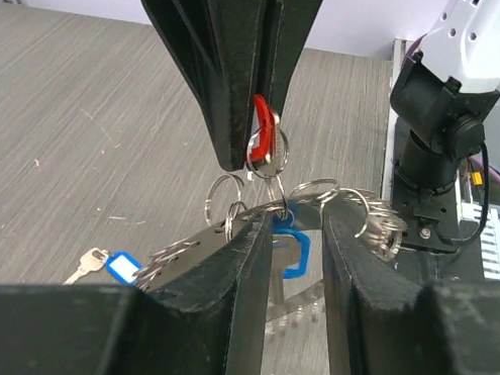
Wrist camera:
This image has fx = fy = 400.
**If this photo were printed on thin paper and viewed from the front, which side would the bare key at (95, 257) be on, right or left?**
left

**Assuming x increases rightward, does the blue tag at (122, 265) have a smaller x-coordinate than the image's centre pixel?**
yes

